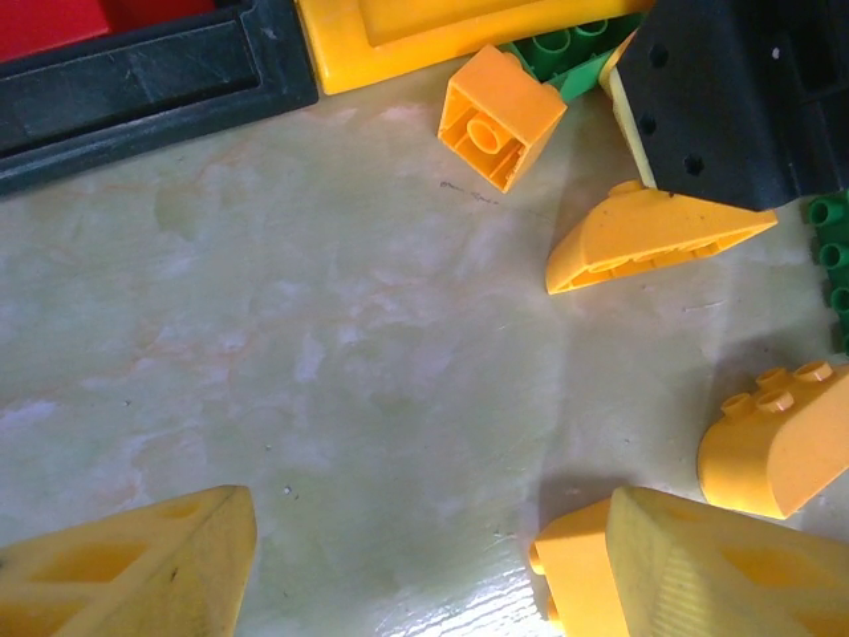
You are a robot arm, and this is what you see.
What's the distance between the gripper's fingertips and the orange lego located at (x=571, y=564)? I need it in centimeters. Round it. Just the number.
7
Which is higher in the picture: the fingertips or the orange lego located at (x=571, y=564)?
the fingertips
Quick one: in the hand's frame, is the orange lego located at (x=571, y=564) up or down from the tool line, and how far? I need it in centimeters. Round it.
5 down
